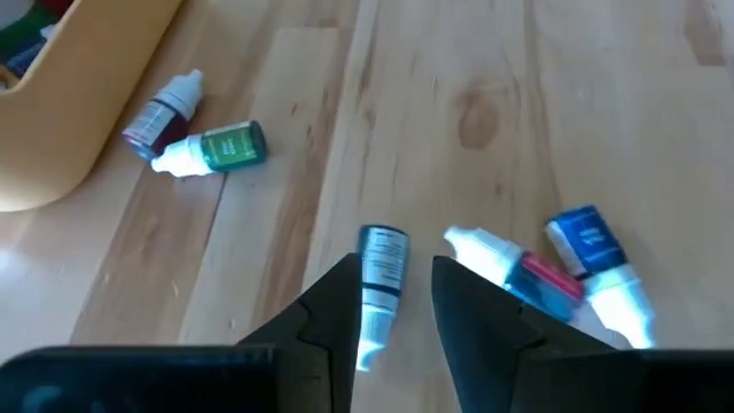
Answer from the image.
From the end effector fingertips to the white cap at [181, 93] it is 14 centimetres.
